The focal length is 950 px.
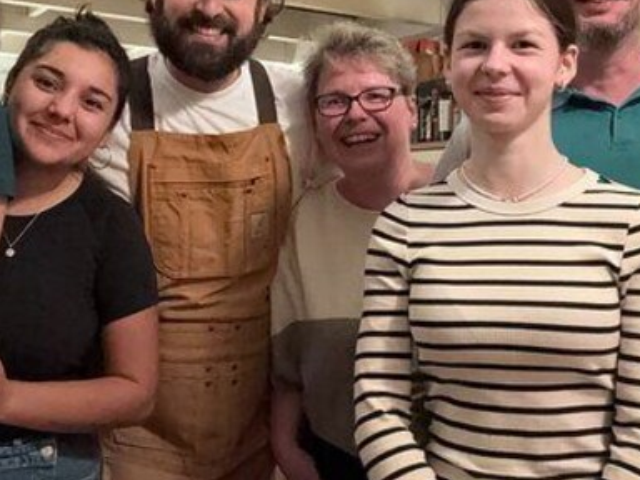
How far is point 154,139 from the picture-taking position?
4.96 feet

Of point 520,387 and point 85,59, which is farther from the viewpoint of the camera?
point 85,59

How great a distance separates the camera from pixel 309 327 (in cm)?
148

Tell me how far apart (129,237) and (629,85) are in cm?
75

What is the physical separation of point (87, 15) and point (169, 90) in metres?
0.23

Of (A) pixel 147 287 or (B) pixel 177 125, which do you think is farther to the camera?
(B) pixel 177 125

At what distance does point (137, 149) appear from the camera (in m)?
1.51

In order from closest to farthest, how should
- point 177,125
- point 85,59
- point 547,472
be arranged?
1. point 547,472
2. point 85,59
3. point 177,125

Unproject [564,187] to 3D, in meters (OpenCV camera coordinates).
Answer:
(0.28, -0.06, 1.10)

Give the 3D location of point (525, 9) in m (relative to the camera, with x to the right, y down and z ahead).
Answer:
(0.24, -0.27, 1.11)

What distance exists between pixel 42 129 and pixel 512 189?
2.08 ft

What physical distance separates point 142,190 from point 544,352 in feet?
2.36

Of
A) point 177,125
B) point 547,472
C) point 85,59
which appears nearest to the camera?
point 547,472

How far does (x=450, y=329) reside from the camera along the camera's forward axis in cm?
107

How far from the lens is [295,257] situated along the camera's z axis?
151 centimetres

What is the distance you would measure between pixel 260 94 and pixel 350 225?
0.30m

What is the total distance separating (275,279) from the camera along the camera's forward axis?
154cm

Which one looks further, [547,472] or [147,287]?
[147,287]

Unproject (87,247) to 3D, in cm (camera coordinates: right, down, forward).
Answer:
(-31, 1, 128)

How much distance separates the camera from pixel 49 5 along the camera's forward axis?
16.5ft

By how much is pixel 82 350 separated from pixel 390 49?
0.69m

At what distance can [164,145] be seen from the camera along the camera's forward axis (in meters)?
1.51

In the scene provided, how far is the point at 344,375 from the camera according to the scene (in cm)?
146
